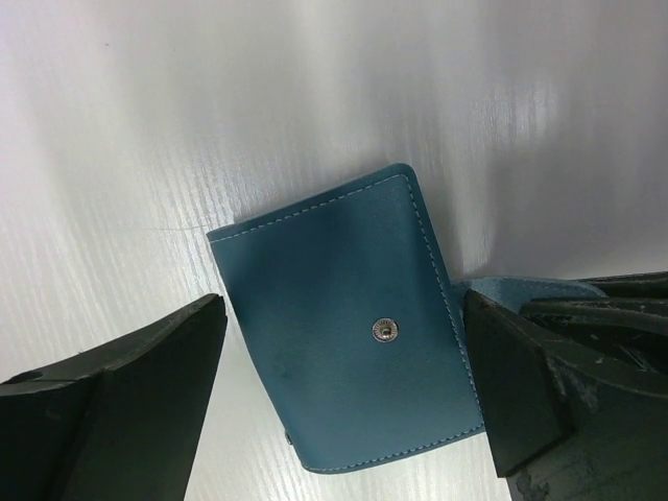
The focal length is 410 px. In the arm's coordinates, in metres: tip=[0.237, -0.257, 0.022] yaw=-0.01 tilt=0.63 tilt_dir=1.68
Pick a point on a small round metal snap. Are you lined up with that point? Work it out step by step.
Small round metal snap: at (386, 329)
Going straight down, the gripper lands at: (341, 303)
Error right in the image ≈ 0.016 m
Error up in the image ≈ -0.006 m
Image right, in the arm's axes = (cos(yaw), sin(yaw)) = (cos(-0.01), sin(-0.01)) = (1.000, -0.010)
Image up, in the arm's axes = (-sin(yaw), cos(yaw)) = (0.010, 1.000)
Move = error right × image right + error up × image up = 0.016 × (1.000, -0.010) + (-0.006) × (0.010, 1.000) = (0.016, -0.006) m
Target = tip + move = (0.237, -0.257) + (0.016, -0.006) = (0.253, -0.263) m
Distance to move = √(0.016² + (-0.006)²) = 0.017 m
Lined up (within 0.02 m)? 0.017 < 0.02, so yes
